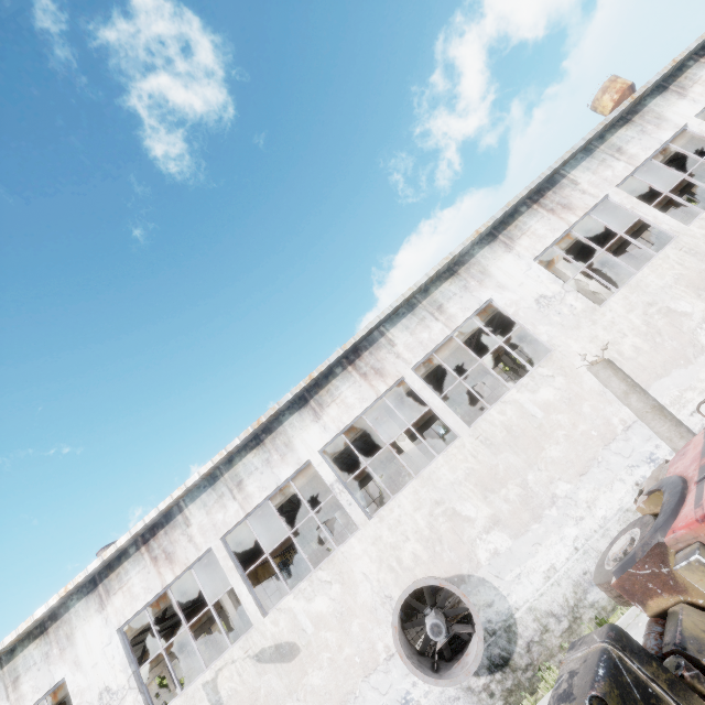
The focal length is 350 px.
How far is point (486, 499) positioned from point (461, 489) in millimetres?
721

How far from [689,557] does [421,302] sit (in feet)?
31.9

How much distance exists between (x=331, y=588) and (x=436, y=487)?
419 cm

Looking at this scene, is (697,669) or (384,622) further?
(384,622)

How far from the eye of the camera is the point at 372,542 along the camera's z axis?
10289 mm

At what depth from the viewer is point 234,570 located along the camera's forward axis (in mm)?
10797

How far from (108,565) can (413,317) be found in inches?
517

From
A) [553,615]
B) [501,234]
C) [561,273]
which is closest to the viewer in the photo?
[553,615]

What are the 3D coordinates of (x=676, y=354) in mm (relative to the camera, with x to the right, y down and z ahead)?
(9519, 48, 10344)

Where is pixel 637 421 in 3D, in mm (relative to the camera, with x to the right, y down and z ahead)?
(8059, 1949, 9977)

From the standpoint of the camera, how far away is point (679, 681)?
10.2ft

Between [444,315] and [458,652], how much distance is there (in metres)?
10.0

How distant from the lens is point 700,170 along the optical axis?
28.2 m

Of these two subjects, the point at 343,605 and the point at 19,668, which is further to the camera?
the point at 19,668

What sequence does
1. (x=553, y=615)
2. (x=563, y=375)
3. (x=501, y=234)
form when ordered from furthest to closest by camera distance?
(x=501, y=234)
(x=563, y=375)
(x=553, y=615)

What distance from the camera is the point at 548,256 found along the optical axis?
1523cm

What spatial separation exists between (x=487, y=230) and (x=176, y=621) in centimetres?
3463

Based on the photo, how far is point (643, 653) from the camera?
10.6ft

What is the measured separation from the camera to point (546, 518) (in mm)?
9633

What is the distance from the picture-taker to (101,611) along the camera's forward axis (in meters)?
11.2

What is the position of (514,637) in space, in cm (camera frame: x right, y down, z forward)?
(412, 721, 893)

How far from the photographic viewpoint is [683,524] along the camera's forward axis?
3.91m
